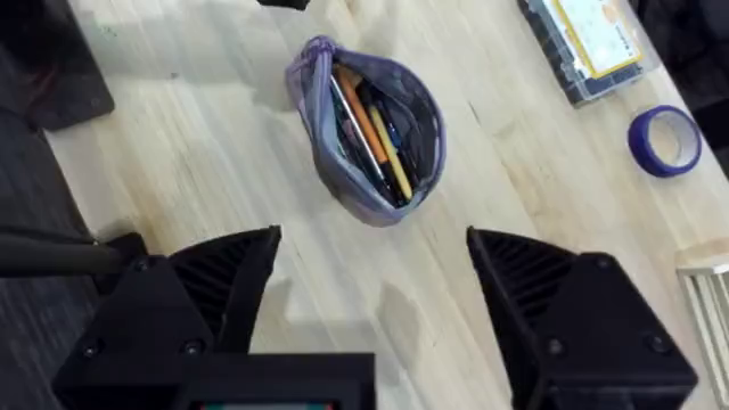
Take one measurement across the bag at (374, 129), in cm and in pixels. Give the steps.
True size ≈ 17.7 cm
Endpoints: (346, 51), (405, 216)
Size in pixels = √((405 - 346)² + (216 - 51)²) = 175 px
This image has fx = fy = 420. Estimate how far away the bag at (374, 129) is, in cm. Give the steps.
Distance = focal length × true size / size in pixels = 420 × 17.7 / 175 = 42.5 cm
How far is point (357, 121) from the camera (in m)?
0.46
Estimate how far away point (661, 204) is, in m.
0.57
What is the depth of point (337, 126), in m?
0.46
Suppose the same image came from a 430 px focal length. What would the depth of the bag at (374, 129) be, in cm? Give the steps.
Distance = focal length × true size / size in pixels = 430 × 17.7 / 175 = 43.5 cm
